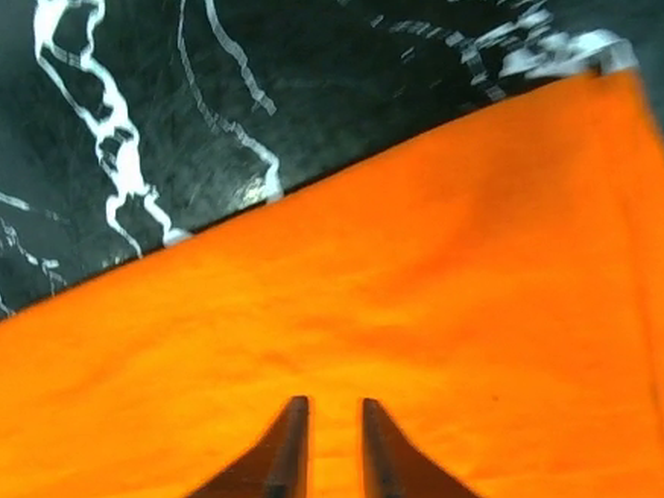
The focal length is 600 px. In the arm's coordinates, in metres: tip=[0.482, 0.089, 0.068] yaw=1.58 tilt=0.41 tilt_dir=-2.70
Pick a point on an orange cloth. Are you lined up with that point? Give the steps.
Orange cloth: pixel (502, 278)
Where the gripper would land: (364, 313)
Gap right in the picture ≈ 0.043 m
Gap up in the picture ≈ 0.016 m
Picture right, in the arm's axes = (cos(yaw), sin(yaw)) = (cos(1.58), sin(1.58)) = (-0.009, 1.000)
Picture up, in the arm's axes = (-sin(yaw), cos(yaw)) = (-1.000, -0.009)
Move = gap right * picture right + gap up * picture up = 0.043 * (-0.009, 1.000) + 0.016 * (-1.000, -0.009) = (-0.016, 0.043) m
Goal = tip + move = (0.482, 0.089) + (-0.016, 0.043) = (0.466, 0.132) m
Length of the move = sqrt((-0.016)^2 + 0.043^2) = 0.046 m
Lined up (within 0.02 m)? 0.046 >= 0.02, so no
